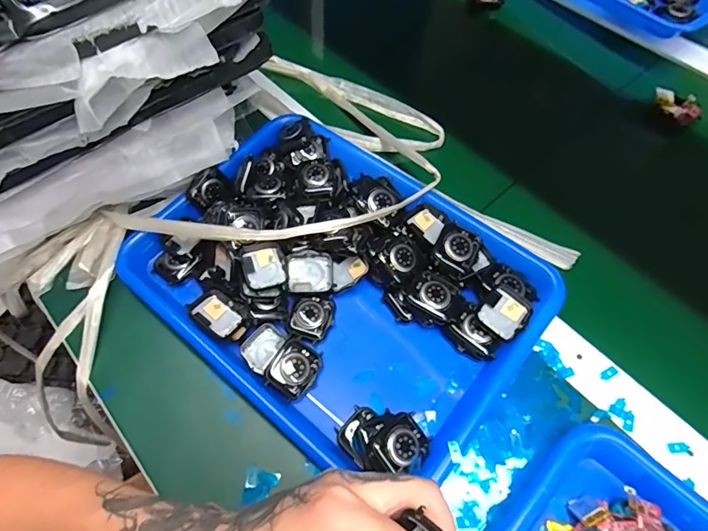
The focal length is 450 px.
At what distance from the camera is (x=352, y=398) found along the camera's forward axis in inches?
14.41

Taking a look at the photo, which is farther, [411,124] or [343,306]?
[411,124]

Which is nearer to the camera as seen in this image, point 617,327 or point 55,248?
point 55,248

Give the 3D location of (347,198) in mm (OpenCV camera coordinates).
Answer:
(-7, -64, 431)

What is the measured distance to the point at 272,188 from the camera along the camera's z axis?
42.1 cm

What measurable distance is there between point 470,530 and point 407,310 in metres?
0.168

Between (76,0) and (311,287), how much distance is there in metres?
0.263

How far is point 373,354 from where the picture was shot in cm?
38.3

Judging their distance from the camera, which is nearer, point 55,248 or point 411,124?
point 55,248

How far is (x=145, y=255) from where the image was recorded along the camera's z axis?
41.0 cm

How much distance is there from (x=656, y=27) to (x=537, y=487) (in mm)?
554

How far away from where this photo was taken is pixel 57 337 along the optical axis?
38.1cm

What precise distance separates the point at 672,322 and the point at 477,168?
0.254 m

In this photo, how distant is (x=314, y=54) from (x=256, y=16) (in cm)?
80.3

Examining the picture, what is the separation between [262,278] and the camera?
0.385 meters

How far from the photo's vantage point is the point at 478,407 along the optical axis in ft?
1.132

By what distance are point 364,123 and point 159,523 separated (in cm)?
41.8

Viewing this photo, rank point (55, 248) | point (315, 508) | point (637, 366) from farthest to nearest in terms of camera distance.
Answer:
point (637, 366) → point (55, 248) → point (315, 508)

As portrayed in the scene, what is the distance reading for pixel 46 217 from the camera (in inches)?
14.01

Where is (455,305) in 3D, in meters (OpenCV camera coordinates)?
(0.083, 0.033, 0.381)

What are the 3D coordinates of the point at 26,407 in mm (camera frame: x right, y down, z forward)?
(-588, 256, 772)

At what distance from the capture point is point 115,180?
38.5 cm

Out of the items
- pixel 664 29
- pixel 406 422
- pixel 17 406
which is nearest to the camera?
pixel 406 422
